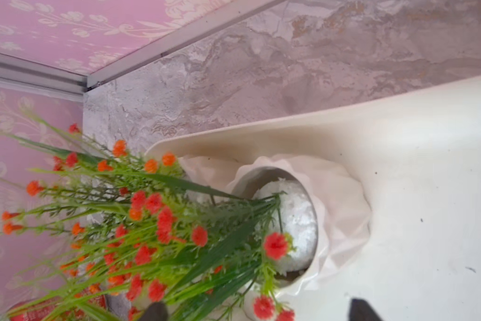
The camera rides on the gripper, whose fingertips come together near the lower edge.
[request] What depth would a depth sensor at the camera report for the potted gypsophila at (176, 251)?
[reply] 16.1 centimetres
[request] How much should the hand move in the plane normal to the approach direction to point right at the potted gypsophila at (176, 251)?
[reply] left by 4.0 centimetres, down by 3.1 centimetres
